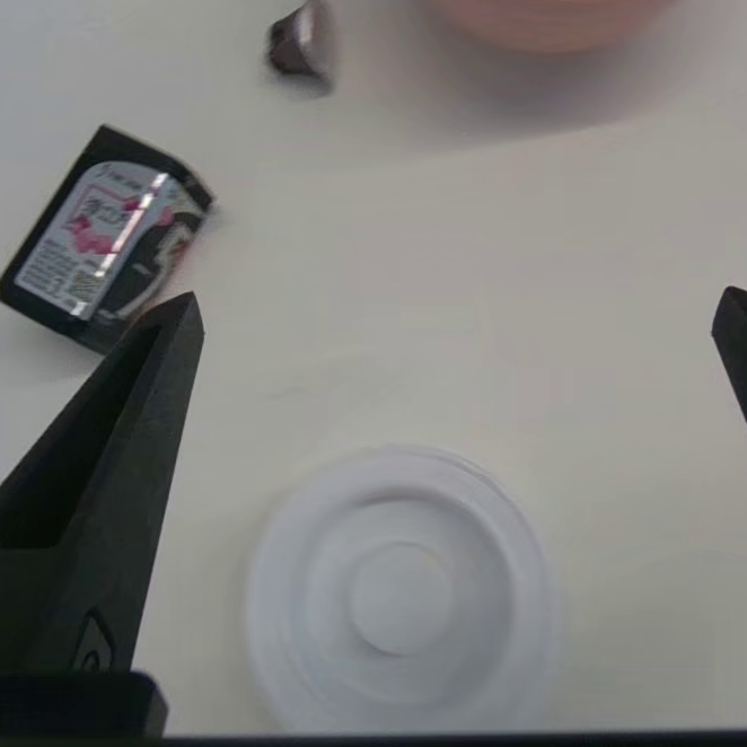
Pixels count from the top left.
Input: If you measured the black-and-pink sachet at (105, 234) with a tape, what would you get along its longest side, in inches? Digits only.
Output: 3.1
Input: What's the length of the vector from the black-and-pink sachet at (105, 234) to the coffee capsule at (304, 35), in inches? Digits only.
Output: 4.7
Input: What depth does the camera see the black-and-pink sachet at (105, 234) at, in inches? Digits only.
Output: 10.8
